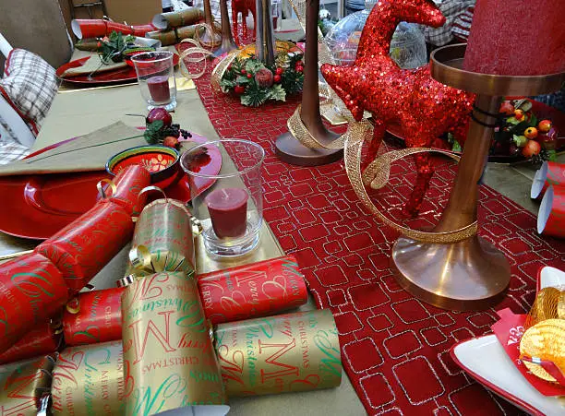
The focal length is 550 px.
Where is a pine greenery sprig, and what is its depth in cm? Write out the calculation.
Position in the image: (260, 92)
Opposite edges: (220, 85), (303, 73)
Apparent size = sqrt((303 - 220)**2 + (85 - 73)**2) = 84 px
Physical size ~ 15.3 cm
Depth = focal length * physical size / apparent size = 550 * 15.3 / 84 = 100.2 cm
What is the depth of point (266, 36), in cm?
97.7
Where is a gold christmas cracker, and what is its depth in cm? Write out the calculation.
Position in the image: (280, 353)
Opposite edges: (220, 360), (339, 348)
Apparent size = sqrt((339 - 220)**2 + (360 - 348)**2) = 120 px
Physical size ~ 9.7 cm
Depth = focal length * physical size / apparent size = 550 * 9.7 / 120 = 44.5 cm
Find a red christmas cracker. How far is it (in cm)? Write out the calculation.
Position in the image: (214, 296)
Opposite edges: (63, 324), (303, 281)
Apparent size = sqrt((303 - 63)**2 + (324 - 281)**2) = 244 px
Physical size ~ 21.4 cm
Depth = focal length * physical size / apparent size = 550 * 21.4 / 244 = 48.2 cm
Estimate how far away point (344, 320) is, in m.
0.521
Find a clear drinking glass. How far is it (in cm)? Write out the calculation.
Position in the image: (227, 195)
Opposite edges: (222, 140), (234, 255)
Apparent size = sqrt((234 - 222)**2 + (255 - 140)**2) = 116 px
Physical size ~ 12.5 cm
Depth = focal length * physical size / apparent size = 550 * 12.5 / 116 = 59.3 cm
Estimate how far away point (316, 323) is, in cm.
45.2
